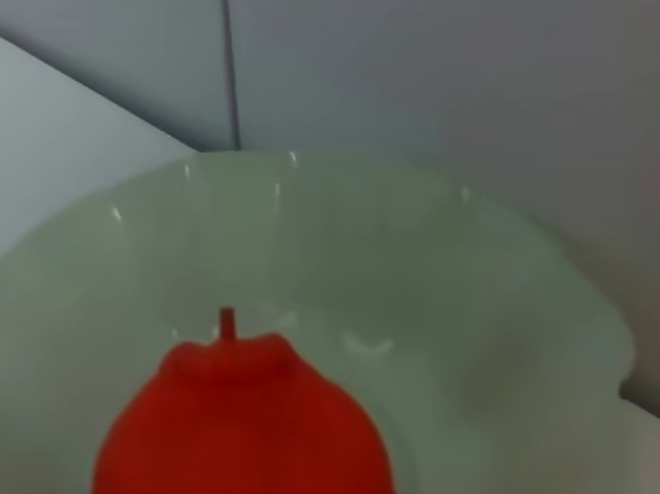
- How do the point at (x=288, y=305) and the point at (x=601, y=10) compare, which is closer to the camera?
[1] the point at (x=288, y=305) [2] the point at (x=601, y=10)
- 2
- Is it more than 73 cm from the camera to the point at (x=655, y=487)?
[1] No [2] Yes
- 1
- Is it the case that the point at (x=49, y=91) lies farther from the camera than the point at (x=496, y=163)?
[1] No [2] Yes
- 2
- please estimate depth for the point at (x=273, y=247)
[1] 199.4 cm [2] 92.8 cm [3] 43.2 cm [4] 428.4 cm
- 3
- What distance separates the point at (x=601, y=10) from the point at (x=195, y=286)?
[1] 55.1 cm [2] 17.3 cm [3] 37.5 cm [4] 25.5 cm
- 2
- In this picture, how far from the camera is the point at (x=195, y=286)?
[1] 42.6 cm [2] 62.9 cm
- 1
